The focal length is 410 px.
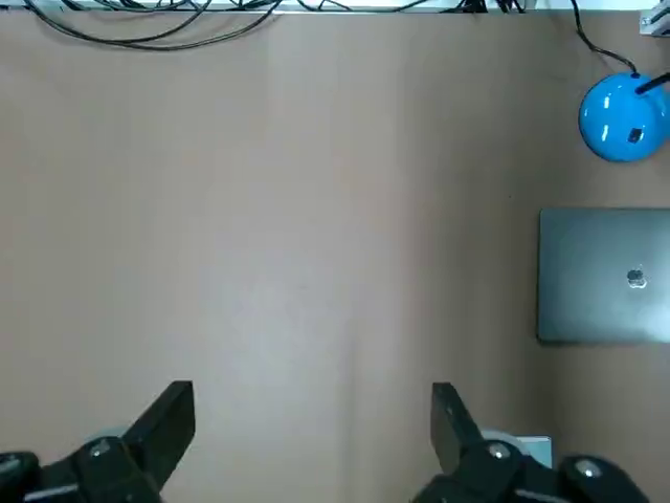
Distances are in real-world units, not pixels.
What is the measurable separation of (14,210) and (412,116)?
69.7 centimetres

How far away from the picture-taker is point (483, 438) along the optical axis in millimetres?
105

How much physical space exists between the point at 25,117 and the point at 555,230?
2.986ft

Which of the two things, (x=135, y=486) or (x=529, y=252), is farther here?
(x=529, y=252)

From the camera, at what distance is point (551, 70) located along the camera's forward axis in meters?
0.659

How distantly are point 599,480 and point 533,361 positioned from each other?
25.61 inches

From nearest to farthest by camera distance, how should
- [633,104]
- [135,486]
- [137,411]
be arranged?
1. [135,486]
2. [633,104]
3. [137,411]

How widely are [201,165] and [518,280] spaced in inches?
22.05

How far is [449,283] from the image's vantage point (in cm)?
66.8

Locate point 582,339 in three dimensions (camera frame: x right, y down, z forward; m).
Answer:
(0.401, 0.133, 0.658)

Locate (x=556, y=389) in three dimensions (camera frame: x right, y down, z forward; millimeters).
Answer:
(362, 217, 664)

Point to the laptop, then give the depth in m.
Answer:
(606,275), 0.655 m

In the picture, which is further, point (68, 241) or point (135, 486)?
point (68, 241)

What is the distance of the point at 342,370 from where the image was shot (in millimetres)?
675

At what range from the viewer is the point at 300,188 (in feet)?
2.214

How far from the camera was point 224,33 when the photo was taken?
67.7cm

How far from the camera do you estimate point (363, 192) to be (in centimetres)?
67.1

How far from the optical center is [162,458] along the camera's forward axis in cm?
11.7
